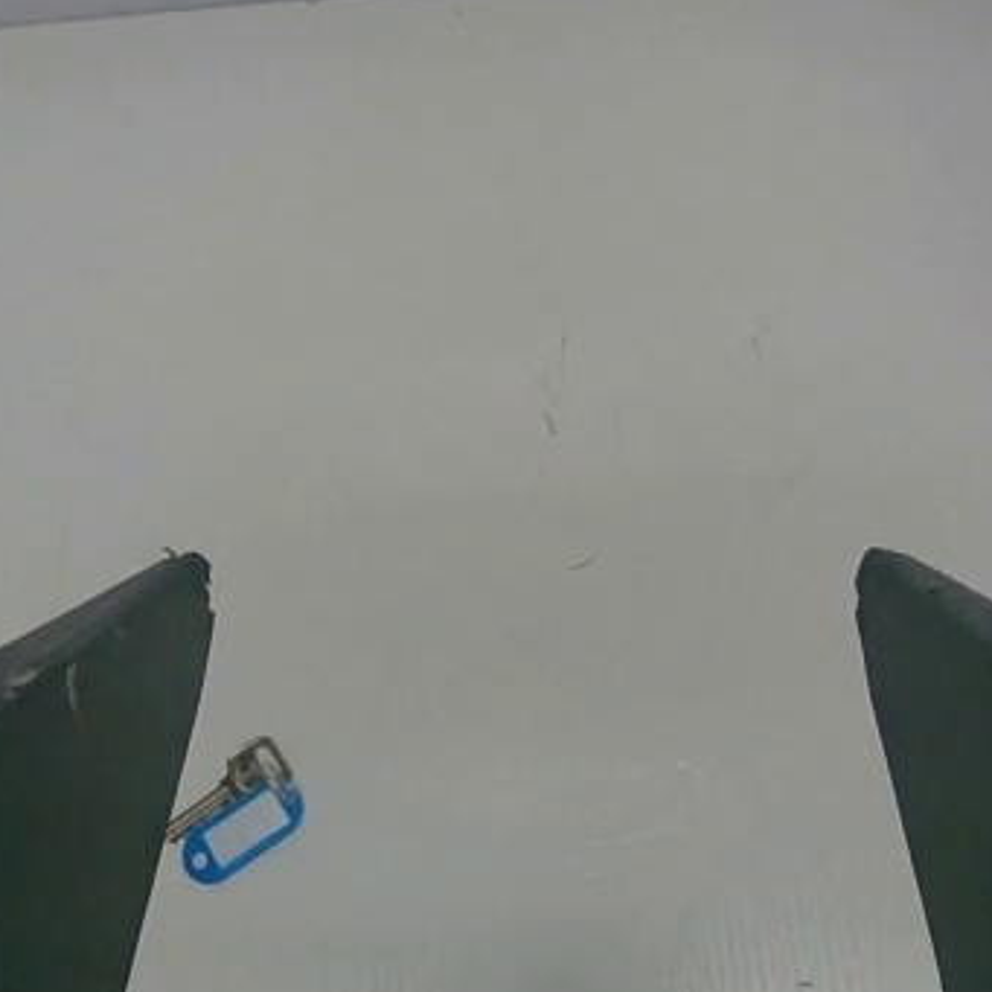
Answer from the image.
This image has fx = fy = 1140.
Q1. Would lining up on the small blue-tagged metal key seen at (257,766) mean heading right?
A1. no

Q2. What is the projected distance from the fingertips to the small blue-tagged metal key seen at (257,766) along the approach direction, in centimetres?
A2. ~9.9 cm

